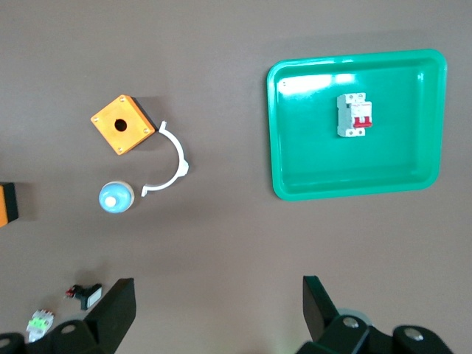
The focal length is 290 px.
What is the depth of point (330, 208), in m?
0.597
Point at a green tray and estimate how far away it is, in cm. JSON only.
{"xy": [318, 164], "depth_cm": 57.6}
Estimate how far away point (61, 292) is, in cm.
61.6
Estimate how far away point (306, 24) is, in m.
0.521
